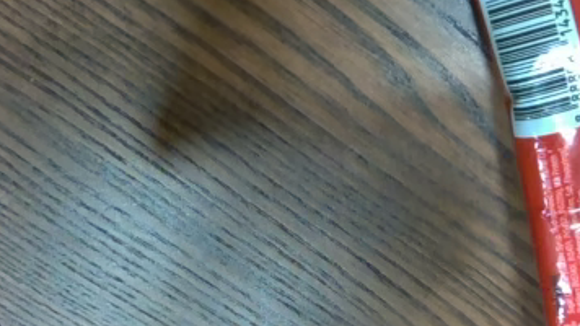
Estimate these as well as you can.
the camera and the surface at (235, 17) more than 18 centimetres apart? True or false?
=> False
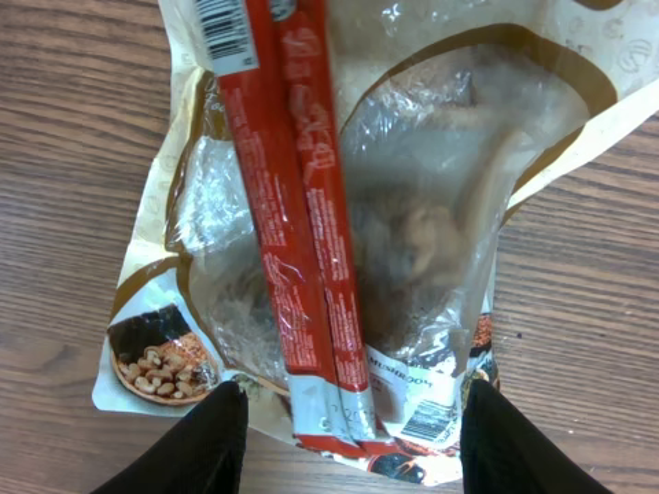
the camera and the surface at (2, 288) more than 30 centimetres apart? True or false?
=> False
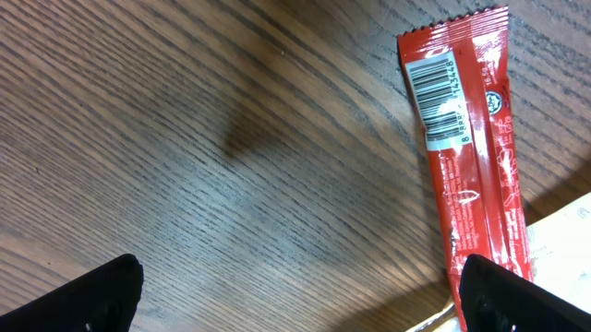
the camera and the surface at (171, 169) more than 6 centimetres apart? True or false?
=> True
